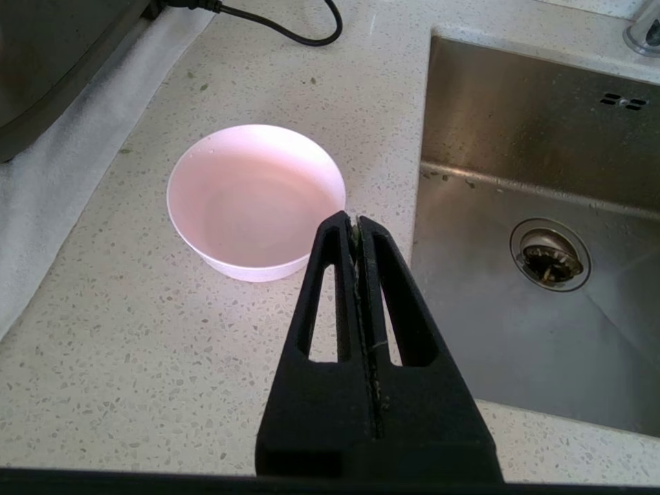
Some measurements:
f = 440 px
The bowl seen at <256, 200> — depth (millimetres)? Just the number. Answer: 341
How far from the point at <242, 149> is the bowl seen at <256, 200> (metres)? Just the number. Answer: 0.039
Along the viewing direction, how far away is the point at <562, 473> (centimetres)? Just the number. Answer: 28.1
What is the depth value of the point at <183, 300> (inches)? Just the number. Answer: 11.9
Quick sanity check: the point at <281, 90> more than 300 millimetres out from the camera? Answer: Yes
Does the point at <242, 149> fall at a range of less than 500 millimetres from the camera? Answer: Yes
